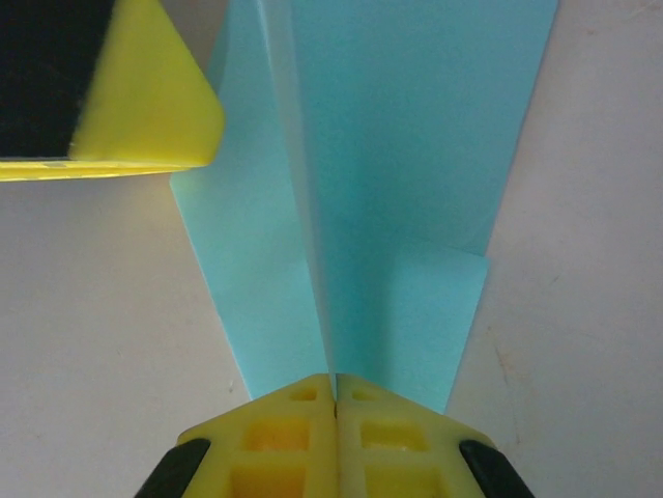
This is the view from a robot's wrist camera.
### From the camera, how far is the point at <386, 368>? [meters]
It's 0.104 meters away.

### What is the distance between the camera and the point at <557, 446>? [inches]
Its depth is about 3.5 inches.

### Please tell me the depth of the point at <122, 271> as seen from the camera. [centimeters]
Approximately 13.9 centimeters.

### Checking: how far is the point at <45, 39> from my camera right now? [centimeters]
Maybe 6.4 centimeters.

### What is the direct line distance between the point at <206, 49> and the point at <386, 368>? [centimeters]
Around 11.6 centimeters.

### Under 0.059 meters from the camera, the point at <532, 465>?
no

